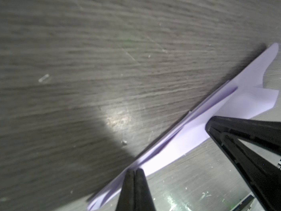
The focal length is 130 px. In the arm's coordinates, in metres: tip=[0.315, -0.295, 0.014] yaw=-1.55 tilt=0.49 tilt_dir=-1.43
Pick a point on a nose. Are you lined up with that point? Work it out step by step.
Nose: at (105, 196)
Spot straight below the gripper: (129, 174)
Offset right in the picture: about -0.018 m
Offset up in the picture: about -0.009 m
Picture right, in the arm's axes = (cos(yaw), sin(yaw)) = (cos(-1.55), sin(-1.55)) = (0.021, -1.000)
Picture up, in the arm's axes = (-sin(yaw), cos(yaw)) = (1.000, 0.021)
Move = offset right * picture right + offset up * picture up = -0.018 * (0.021, -1.000) + (-0.009) * (1.000, 0.021) = (-0.009, 0.018) m
New position = tip + move = (0.315, -0.295) + (-0.009, 0.018) = (0.306, -0.277) m
Length of the move = sqrt((-0.009)^2 + 0.018^2) = 0.02012 m
Lined up (within 0.02 m)? 0.02012 >= 0.02, so no
